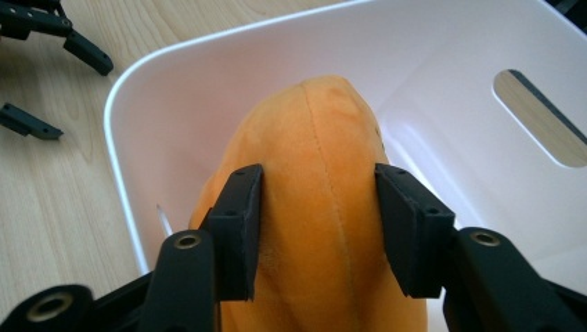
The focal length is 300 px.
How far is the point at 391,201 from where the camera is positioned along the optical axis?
8.4 cm

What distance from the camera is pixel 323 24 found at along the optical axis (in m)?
0.157

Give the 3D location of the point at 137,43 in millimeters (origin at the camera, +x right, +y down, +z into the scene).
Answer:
(-163, -129, 315)

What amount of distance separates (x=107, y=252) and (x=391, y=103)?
0.267 metres

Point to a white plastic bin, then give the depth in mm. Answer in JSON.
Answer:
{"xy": [443, 47], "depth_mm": 230}

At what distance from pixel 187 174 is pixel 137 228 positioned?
90mm

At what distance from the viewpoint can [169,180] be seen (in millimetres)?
164

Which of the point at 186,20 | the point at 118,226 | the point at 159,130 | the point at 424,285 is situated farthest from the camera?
the point at 186,20

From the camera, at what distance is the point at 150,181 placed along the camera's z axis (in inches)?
5.45

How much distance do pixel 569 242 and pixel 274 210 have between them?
23.7 centimetres

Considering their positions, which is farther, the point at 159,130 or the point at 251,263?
the point at 159,130

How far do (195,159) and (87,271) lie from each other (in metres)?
0.125

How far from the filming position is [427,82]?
25.7 cm

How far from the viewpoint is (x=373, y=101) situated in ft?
0.872

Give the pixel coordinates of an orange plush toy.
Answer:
(319,132)

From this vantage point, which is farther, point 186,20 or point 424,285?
point 186,20

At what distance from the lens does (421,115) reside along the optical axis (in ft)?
0.924

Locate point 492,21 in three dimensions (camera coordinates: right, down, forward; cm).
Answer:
(13.7, -9.9, 20.5)

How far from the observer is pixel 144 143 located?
5.36 inches
